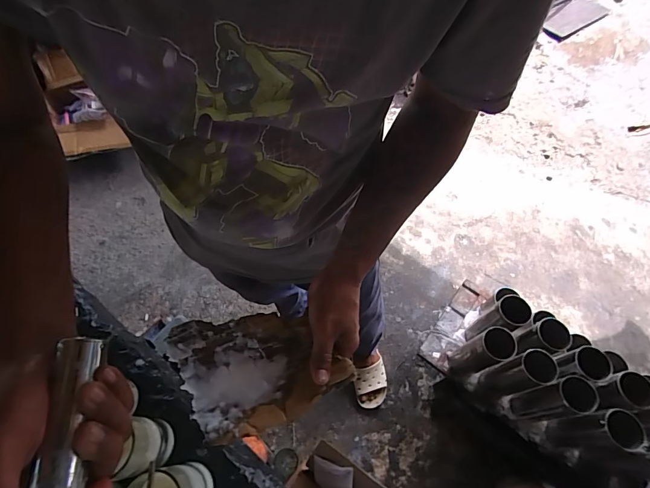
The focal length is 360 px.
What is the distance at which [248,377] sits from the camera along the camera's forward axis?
0.397 meters

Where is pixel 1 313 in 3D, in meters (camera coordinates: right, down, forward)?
(-0.233, 0.050, 0.260)

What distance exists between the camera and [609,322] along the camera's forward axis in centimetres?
125.5

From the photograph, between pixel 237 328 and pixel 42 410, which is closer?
pixel 42 410

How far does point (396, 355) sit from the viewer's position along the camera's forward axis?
119.1cm

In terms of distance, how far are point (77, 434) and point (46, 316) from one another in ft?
0.318

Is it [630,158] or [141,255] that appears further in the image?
[630,158]

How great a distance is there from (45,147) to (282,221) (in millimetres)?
232

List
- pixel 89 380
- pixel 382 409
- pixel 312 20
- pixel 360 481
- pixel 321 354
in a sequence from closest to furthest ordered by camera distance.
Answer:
1. pixel 312 20
2. pixel 89 380
3. pixel 321 354
4. pixel 360 481
5. pixel 382 409

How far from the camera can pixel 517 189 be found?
1.607 metres

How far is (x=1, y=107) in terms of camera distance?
0.995 ft

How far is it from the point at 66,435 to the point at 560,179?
189.6 centimetres

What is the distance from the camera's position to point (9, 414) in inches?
8.35

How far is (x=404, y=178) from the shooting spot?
0.387m

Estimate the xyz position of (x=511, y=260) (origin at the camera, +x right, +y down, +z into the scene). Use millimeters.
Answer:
(706, 63, 1367)

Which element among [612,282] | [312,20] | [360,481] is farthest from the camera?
[612,282]

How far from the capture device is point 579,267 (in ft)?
4.443

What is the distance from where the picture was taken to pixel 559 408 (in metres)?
0.776

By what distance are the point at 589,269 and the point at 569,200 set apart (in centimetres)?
35.3

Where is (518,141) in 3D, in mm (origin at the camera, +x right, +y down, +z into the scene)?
(915, -487, 1712)

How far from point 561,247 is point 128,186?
172.7 centimetres

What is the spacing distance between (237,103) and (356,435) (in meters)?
1.068

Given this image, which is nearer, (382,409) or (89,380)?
(89,380)
